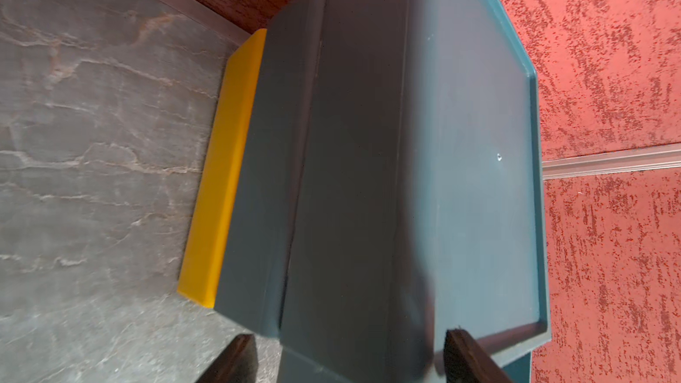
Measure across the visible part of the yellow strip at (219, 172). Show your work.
Actual size ≈ 19.6 cm
Edge pixels: (194, 301), (246, 40)
Apparent size = √((246 - 194)² + (301 - 40)²) = 266 px
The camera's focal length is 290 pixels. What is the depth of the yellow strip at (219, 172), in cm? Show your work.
Depth = focal length × actual size / apparent size = 290 × 19.6 / 266 = 21.4 cm
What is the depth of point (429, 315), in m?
0.098
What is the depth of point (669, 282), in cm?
51.4
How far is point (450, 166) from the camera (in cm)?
12.9
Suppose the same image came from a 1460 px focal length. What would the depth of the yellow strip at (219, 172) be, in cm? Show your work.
Depth = focal length × actual size / apparent size = 1460 × 19.6 / 266 = 107.6 cm
